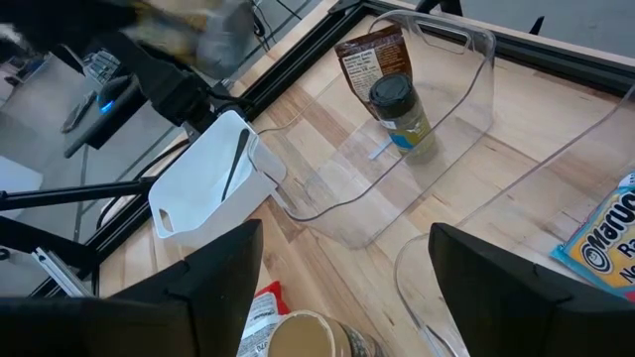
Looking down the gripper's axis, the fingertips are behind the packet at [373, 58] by 29.7 cm.
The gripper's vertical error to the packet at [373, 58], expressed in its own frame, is 5.7 cm up.
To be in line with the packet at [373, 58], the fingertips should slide 5.3 cm to the right.
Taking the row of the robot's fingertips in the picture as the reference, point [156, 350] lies below it.
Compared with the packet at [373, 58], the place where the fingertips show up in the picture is lower.
